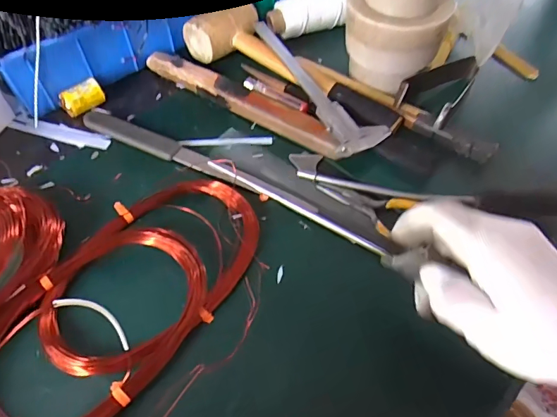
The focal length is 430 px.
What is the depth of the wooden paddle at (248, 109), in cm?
49.9
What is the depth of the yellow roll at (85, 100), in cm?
50.6
